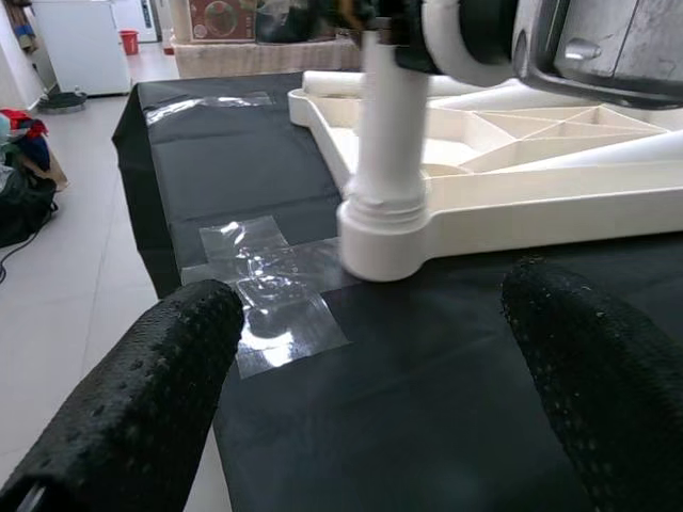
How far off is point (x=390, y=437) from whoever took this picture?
175 millimetres

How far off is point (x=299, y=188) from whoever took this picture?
384 millimetres

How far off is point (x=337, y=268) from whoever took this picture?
280 millimetres

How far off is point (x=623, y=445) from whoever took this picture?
64 millimetres

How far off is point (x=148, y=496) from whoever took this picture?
61 millimetres

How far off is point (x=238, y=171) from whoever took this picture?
415 millimetres

